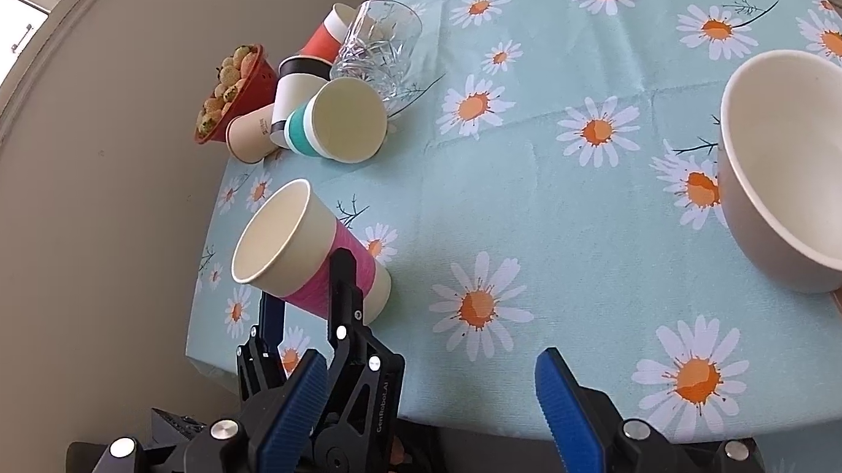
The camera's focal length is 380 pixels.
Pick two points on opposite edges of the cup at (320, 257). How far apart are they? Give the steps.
Physical span ≈ 6.0 cm
Endpoints: (277, 297), (350, 232)
Span in pixels = √((350 − 277)² + (297 − 232)²) = 98 px
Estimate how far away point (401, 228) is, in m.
0.282
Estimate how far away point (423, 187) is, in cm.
28.1
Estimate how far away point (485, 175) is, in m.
0.251
